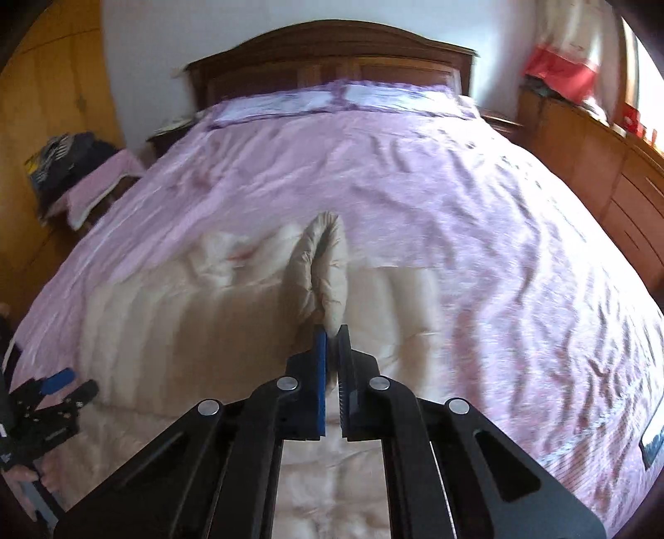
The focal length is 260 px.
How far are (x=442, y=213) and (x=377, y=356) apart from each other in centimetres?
31.5

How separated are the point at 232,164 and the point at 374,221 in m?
0.490

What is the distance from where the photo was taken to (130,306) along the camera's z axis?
24.5 cm

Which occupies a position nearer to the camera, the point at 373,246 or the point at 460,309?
the point at 460,309

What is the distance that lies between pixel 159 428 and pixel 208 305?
0.469ft

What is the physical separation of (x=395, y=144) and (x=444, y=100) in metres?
0.939

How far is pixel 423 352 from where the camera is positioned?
198 millimetres

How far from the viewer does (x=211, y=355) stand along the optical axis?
20.8 centimetres

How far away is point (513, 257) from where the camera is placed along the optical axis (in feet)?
1.065

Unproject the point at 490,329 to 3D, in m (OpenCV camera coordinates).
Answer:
(0.184, 0.067, 0.247)

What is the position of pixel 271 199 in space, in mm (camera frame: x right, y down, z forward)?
(-115, -142, 482)

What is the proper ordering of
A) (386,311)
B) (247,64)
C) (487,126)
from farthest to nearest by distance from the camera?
(247,64) → (487,126) → (386,311)

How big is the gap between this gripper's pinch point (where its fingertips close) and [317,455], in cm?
11.7

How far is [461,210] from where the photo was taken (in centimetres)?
42.0

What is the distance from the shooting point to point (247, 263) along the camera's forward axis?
12.82 inches

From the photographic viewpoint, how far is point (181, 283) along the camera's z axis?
12.27 inches

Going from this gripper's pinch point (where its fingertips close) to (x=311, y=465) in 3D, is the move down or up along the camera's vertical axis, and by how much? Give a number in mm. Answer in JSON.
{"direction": "down", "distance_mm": 118}

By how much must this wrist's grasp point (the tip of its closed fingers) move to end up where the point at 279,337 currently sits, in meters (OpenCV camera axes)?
(-0.043, 0.019, 0.079)

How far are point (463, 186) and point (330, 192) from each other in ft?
0.975

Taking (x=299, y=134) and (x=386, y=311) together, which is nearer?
(x=386, y=311)

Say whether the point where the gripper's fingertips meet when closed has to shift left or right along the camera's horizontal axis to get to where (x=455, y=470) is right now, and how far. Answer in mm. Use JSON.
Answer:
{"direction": "right", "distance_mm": 31}

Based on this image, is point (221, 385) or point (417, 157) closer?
point (221, 385)

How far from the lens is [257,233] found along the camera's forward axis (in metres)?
0.410

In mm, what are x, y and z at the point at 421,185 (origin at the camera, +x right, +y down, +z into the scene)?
(192, -179, 490)

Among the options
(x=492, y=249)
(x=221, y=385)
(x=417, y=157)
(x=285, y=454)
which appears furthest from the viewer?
(x=417, y=157)

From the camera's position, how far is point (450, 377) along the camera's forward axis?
0.723ft

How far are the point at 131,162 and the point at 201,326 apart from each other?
173.7 centimetres
